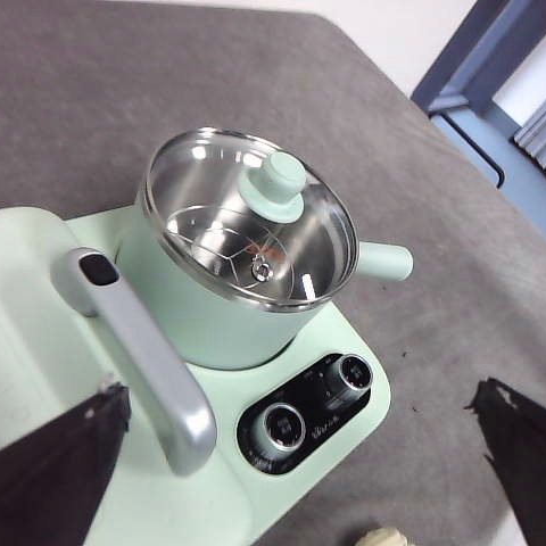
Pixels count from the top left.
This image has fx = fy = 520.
**Suppose you tipped the photo onto its side so its top edge faced right. Which of the knob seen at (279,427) or the lid would sit nearer the right edge?**
The lid.

**Taking the top-left corner as the origin, which would have the maximum y pixel coordinate, the lid or the knob?**
The knob.

